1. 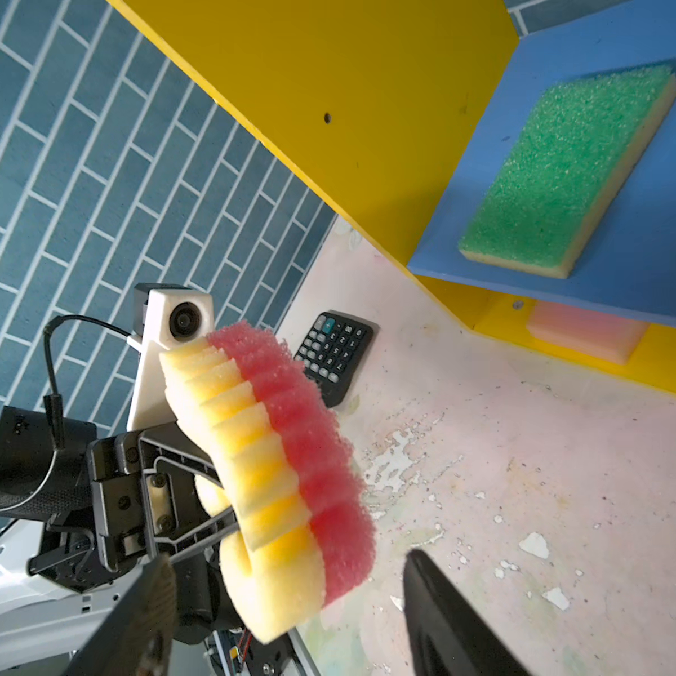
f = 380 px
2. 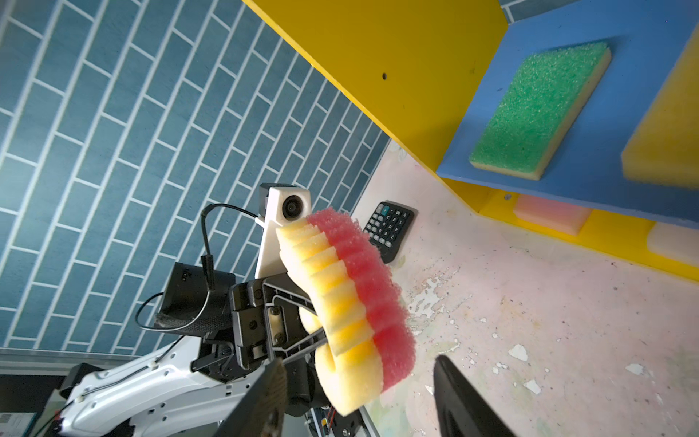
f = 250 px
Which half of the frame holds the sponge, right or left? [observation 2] right
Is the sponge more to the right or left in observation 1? right
